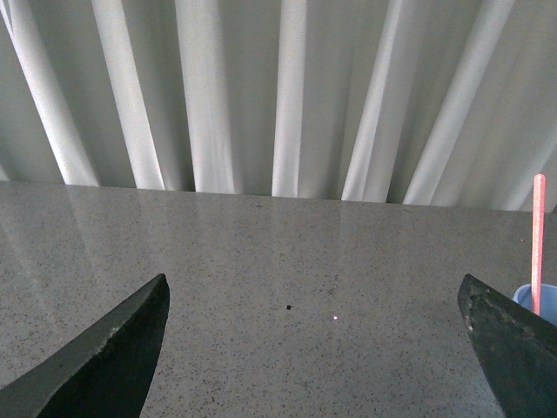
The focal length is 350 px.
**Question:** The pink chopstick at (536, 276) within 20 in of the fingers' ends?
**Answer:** yep

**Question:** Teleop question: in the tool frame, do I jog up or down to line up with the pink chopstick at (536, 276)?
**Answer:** down

